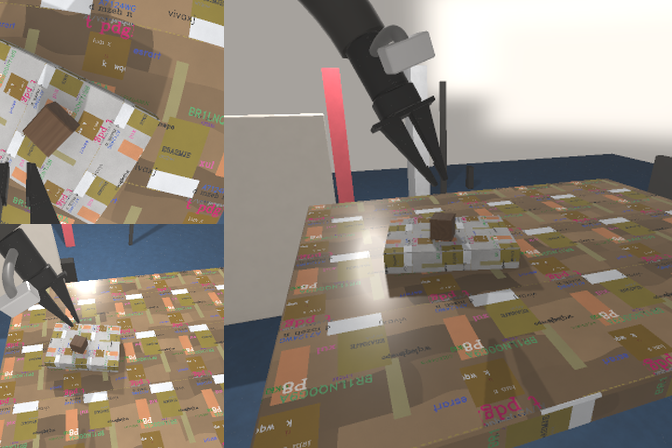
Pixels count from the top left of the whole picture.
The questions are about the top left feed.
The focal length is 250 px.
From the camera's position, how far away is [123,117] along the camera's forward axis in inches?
8.40

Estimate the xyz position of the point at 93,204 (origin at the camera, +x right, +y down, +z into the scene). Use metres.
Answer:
(-0.014, 0.088, 0.227)

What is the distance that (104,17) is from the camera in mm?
230

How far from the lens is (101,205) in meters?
0.227

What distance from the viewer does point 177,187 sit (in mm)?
251

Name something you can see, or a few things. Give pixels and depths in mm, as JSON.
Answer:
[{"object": "book", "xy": [81, 157], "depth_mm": 221}, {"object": "cube", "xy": [50, 128], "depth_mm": 187}]

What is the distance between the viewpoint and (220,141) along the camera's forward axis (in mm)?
242

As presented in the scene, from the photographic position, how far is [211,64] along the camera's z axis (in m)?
0.232

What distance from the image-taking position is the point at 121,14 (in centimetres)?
22.9

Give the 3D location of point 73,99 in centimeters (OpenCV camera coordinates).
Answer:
(-3.3, -1.1, 21.3)

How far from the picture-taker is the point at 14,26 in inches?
9.25
